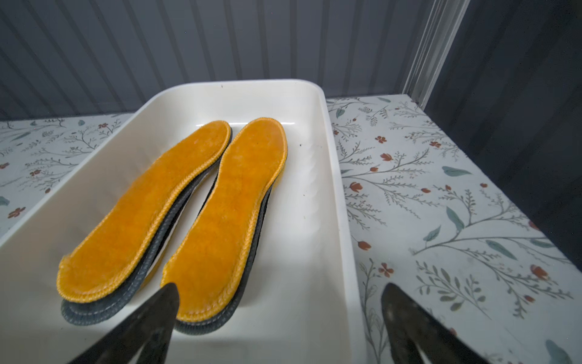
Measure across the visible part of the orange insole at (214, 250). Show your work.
True size: about 22.4 cm
Opposite edges: (179, 319), (280, 124)
Size in pixels = sqrt((280 - 179)^2 + (319 - 124)^2) = 220 px
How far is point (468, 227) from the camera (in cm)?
21.0
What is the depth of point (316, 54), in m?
0.393
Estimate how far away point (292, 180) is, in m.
0.265
